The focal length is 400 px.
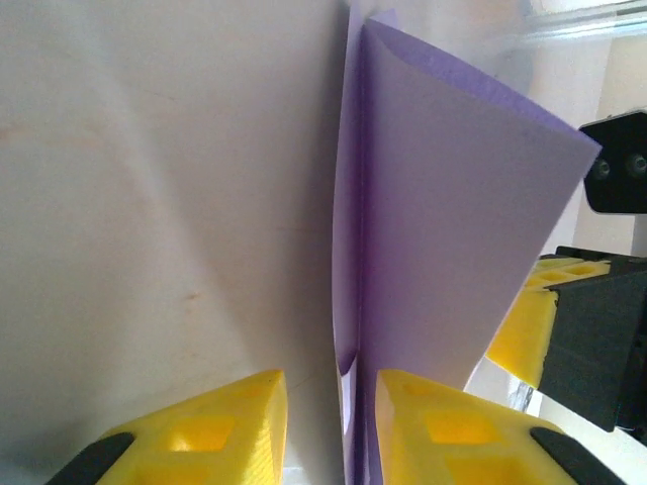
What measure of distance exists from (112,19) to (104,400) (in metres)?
0.065

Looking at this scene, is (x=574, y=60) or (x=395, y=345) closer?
(x=395, y=345)

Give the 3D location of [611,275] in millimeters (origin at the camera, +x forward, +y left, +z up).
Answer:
(137, -100, -12)

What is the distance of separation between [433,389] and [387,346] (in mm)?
42

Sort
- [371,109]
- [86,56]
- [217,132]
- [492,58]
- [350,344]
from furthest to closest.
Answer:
[492,58] > [350,344] > [371,109] > [217,132] > [86,56]

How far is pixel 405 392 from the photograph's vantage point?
3.05 inches

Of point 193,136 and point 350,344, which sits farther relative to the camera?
point 350,344

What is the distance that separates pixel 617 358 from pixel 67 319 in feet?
0.528

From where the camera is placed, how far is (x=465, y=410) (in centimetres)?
7.0

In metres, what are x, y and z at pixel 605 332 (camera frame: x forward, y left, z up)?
(0.134, -0.096, -0.031)

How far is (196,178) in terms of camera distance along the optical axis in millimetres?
79

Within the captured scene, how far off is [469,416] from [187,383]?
0.189 feet

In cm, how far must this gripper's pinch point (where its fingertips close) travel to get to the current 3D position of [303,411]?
3.4

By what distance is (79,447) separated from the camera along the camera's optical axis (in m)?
0.069

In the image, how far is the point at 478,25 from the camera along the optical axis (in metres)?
0.182

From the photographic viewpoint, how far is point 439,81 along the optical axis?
0.093 m

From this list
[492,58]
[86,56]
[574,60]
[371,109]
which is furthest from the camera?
[574,60]

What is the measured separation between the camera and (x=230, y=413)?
0.232 feet

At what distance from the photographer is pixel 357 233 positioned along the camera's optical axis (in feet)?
0.409

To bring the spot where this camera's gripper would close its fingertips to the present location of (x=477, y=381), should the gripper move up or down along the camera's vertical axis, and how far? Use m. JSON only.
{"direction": "down", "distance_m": 0.068}

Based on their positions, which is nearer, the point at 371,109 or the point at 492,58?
the point at 371,109

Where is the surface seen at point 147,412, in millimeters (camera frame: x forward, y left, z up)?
(79, 35, -34)

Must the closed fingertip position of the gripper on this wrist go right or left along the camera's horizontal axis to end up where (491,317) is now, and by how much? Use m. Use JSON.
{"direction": "right", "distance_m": 0.041}

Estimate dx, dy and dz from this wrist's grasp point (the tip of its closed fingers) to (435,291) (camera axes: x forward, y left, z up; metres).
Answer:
(0.013, -0.028, 0.022)

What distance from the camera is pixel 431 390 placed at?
0.078 meters

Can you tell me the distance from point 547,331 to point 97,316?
133mm
